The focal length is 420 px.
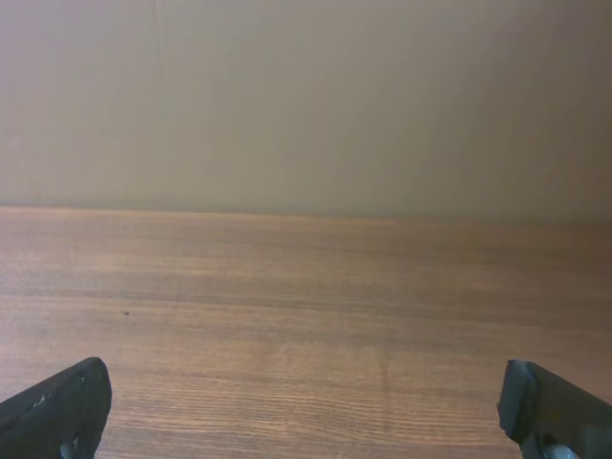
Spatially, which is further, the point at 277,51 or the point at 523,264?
the point at 277,51

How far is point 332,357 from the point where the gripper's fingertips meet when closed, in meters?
0.275

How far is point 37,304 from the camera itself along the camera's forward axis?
424 millimetres

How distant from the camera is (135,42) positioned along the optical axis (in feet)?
1.793

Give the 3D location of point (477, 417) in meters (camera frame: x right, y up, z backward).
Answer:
(0.127, -0.139, -0.302)

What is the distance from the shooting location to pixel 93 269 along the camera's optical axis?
48.3 centimetres

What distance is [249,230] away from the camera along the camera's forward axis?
582 mm

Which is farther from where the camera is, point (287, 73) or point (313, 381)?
point (287, 73)

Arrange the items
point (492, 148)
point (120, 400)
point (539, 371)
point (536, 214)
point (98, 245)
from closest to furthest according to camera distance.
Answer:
point (539, 371) → point (120, 400) → point (98, 245) → point (492, 148) → point (536, 214)

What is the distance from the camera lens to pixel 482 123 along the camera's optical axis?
22.38 inches

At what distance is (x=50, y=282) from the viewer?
0.460 metres

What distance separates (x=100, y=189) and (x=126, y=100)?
5.93 inches

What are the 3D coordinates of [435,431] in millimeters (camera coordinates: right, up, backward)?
(92, -144, -291)

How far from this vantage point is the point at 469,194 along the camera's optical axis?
2.019ft

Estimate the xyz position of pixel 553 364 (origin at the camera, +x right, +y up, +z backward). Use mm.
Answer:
(214, -116, -351)

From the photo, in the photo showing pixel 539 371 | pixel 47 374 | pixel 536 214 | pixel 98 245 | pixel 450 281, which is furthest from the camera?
pixel 536 214

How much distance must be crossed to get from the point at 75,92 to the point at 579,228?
2.456 feet

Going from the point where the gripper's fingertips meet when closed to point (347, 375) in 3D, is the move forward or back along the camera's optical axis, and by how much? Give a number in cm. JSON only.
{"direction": "forward", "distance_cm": 24.5}

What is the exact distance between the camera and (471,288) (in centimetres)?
45.6

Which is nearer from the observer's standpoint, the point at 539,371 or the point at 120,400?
the point at 539,371

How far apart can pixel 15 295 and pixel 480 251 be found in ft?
1.779

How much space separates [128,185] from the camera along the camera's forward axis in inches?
25.08

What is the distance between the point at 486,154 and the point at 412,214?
0.445 ft

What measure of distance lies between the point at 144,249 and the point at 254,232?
14.4 centimetres

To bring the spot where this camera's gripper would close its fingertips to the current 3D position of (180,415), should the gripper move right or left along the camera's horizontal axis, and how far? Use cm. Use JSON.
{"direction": "left", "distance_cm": 9.3}

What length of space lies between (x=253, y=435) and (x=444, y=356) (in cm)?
17.7

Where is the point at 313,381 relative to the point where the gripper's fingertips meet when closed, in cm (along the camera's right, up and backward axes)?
(0.5, -8.8, -23.9)
